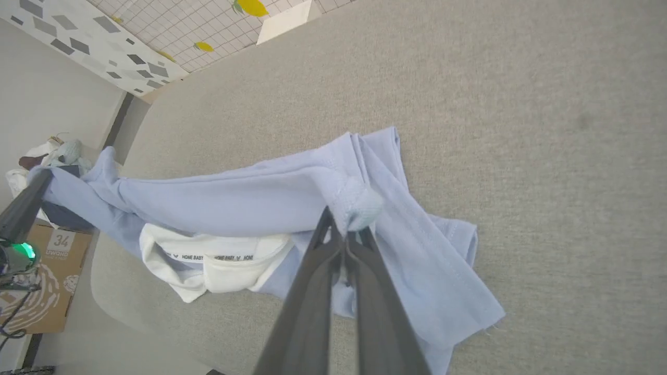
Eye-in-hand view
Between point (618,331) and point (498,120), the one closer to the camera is point (618,331).
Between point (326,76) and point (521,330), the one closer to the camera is point (521,330).
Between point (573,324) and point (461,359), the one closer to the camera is point (573,324).
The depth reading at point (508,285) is 16.7cm.
